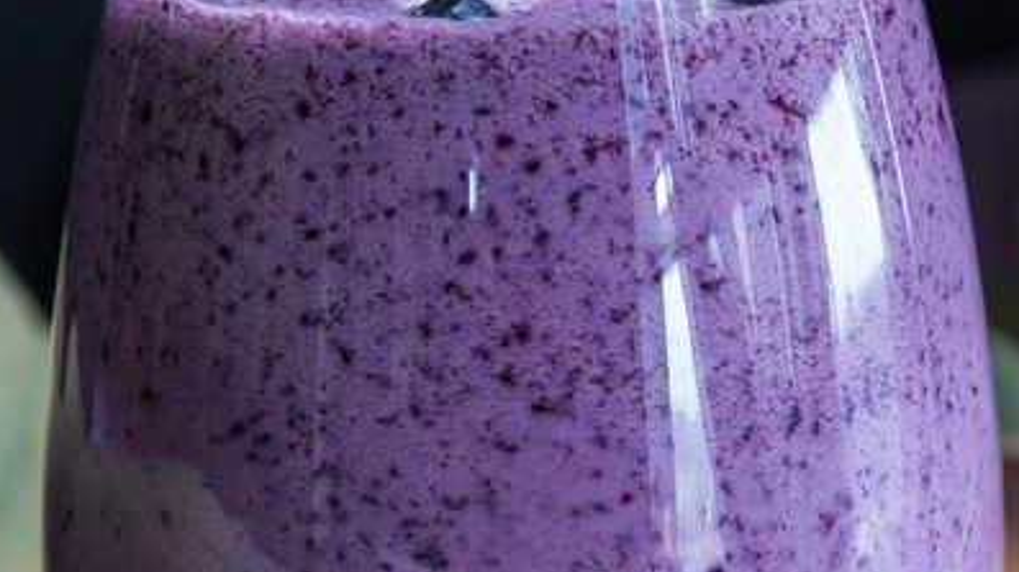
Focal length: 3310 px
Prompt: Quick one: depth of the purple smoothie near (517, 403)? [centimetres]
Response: 30.5 centimetres

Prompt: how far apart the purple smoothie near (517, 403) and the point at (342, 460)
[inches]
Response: 0.7 inches

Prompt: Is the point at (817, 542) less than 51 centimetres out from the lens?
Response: yes

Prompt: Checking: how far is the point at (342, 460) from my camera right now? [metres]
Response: 0.307 metres

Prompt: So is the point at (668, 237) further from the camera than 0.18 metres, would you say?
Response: yes

